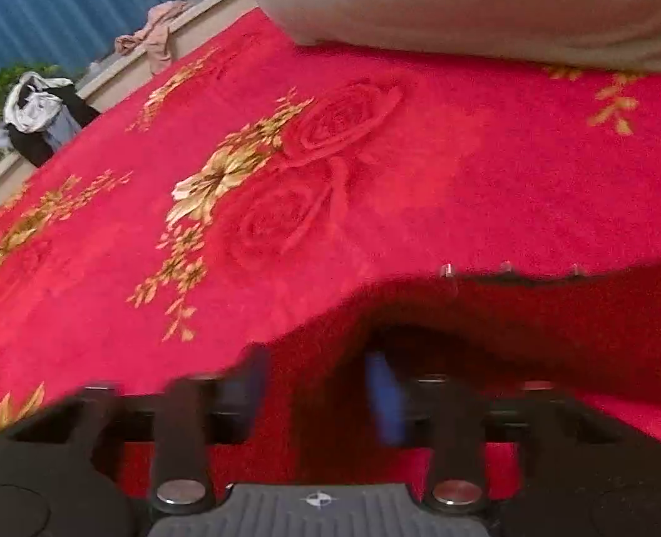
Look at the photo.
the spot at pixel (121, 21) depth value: 1.833 m
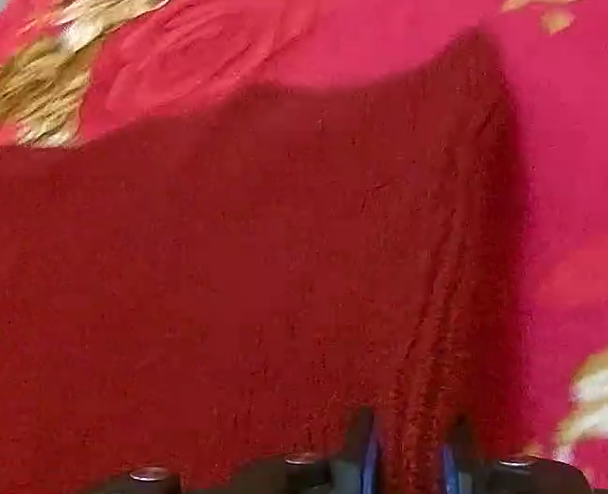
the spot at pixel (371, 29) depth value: 0.409 m
